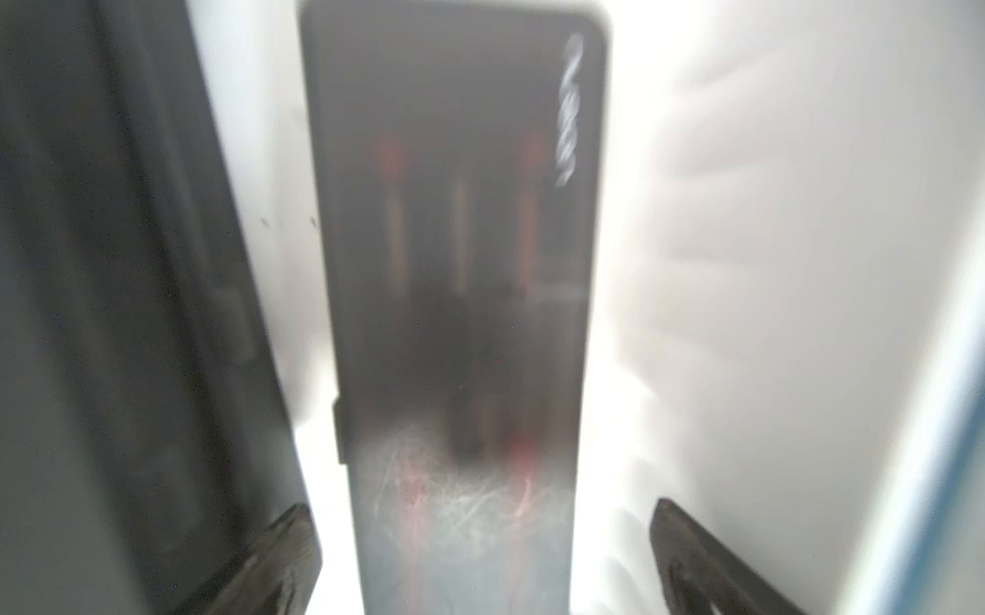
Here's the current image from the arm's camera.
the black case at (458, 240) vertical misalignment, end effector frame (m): up by 0.058
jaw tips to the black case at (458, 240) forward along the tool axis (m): 0.046
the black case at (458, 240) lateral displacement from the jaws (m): left by 0.009
